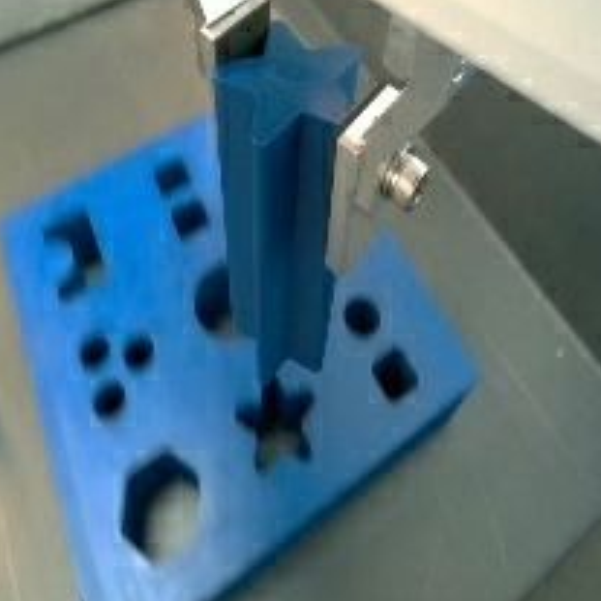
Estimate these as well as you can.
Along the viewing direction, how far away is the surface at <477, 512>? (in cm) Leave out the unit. 29.1
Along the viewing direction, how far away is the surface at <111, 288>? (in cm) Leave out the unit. 27.7
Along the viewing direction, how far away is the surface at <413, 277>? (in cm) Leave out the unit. 29.5
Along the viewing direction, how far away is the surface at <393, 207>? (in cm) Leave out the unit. 38.2
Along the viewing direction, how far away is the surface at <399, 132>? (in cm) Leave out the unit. 10.6
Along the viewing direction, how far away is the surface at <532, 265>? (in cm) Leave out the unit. 35.9
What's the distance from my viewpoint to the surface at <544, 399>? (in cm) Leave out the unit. 32.3
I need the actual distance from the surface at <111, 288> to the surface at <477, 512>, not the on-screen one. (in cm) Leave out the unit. 25.2
